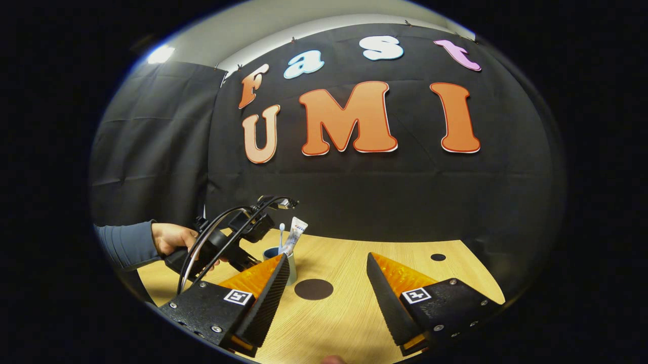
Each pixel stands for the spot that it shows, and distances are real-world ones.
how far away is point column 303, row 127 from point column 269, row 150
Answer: 21.6 cm
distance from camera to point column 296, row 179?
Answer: 66.6 cm
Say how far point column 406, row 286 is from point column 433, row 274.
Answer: 36.3 cm
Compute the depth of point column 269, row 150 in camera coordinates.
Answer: 70.6 cm
